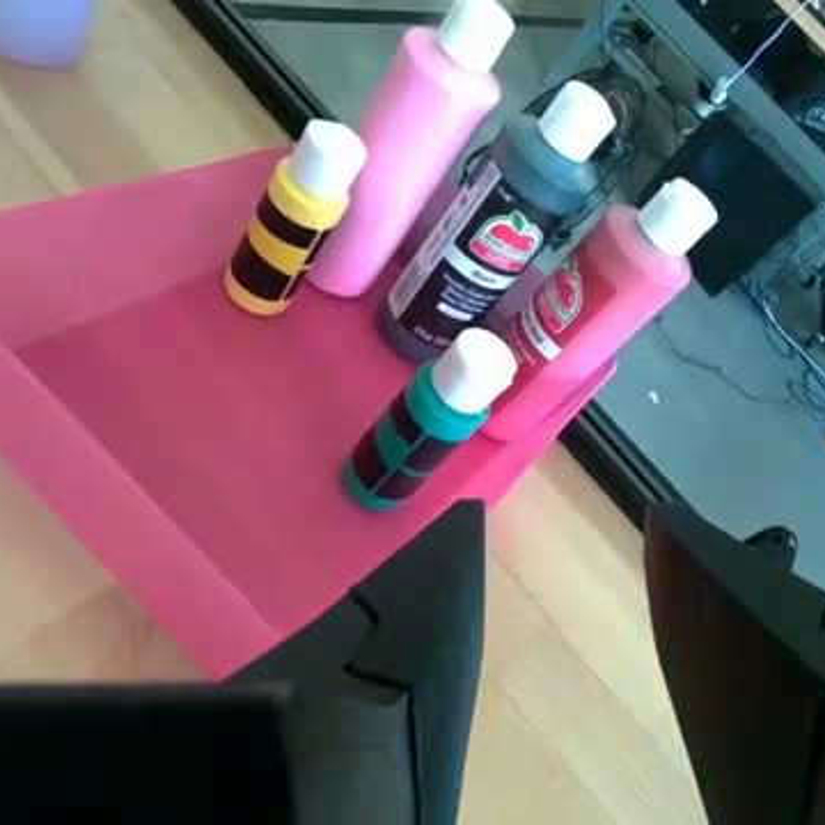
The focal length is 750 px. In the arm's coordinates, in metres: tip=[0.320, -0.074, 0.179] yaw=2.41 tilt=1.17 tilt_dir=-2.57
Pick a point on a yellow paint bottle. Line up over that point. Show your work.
Yellow paint bottle: at (305, 198)
Going straight down, the gripper lands at: (208, 822)
Error right in the image: about -0.038 m, ignoring height (the point only appears right of the landing spot because of the viewpoint)
Error up in the image: about 0.220 m
Image right, in the arm's axes = (cos(yaw), sin(yaw)) = (cos(2.41), sin(2.41)) = (-0.744, 0.668)
Image up, in the arm's axes = (-sin(yaw), cos(yaw)) = (-0.668, -0.744)
Move = error right * image right + error up * image up = -0.038 * (-0.744, 0.668) + 0.220 * (-0.668, -0.744) = (-0.119, -0.189) m
Goal = tip + move = (0.320, -0.074) + (-0.119, -0.189) = (0.201, -0.263) m
Distance to move = sqrt((-0.119)^2 + (-0.189)^2) = 0.223 m
Lined up already (within 0.02 m)? 0.223 >= 0.02, so no
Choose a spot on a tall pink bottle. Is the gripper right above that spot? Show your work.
Tall pink bottle: at (438, 92)
Going straight down, the gripper lands at: (208, 822)
Error right in the image: about -0.005 m, ignoring height (the point only appears right of the landing spot because of the viewpoint)
Error up in the image: about 0.254 m
Image right, in the arm's axes = (cos(yaw), sin(yaw)) = (cos(2.41), sin(2.41)) = (-0.744, 0.668)
Image up, in the arm's axes = (-sin(yaw), cos(yaw)) = (-0.668, -0.744)
Move = error right * image right + error up * image up = -0.005 * (-0.744, 0.668) + 0.254 * (-0.668, -0.744) = (-0.166, -0.192) m
Goal = tip + move = (0.320, -0.074) + (-0.166, -0.192) = (0.154, -0.266) m
Distance to move = sqrt((-0.166)^2 + (-0.192)^2) = 0.254 m
Lined up (within 0.02 m)? 0.254 >= 0.02, so no
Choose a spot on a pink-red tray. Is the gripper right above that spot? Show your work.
Pink-red tray: at (173, 411)
Going straight down, the gripper lands at: (208, 822)
Error right in the image: about -0.054 m
Error up in the image: about 0.147 m
Image right, in the arm's axes = (cos(yaw), sin(yaw)) = (cos(2.41), sin(2.41)) = (-0.744, 0.668)
Image up, in the arm's axes = (-sin(yaw), cos(yaw)) = (-0.668, -0.744)
Move = error right * image right + error up * image up = -0.054 * (-0.744, 0.668) + 0.147 * (-0.668, -0.744) = (-0.058, -0.145) m
Goal = tip + move = (0.320, -0.074) + (-0.058, -0.145) = (0.262, -0.219) m
Distance to move = sqrt((-0.058)^2 + (-0.145)^2) = 0.156 m
Lined up (within 0.02 m)? 0.156 >= 0.02, so no
